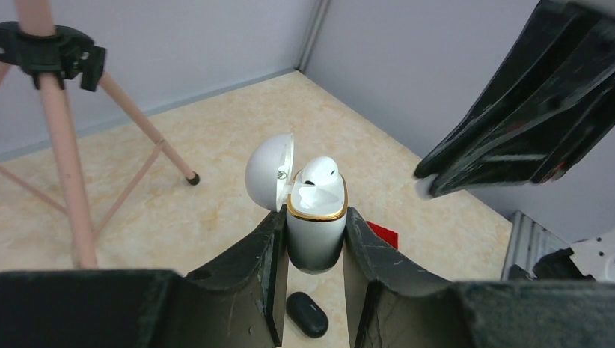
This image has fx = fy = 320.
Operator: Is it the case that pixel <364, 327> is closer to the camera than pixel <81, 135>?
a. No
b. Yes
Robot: b
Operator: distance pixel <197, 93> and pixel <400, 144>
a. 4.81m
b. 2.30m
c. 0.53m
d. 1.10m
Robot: c
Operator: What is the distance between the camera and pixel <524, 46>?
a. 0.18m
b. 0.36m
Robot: a
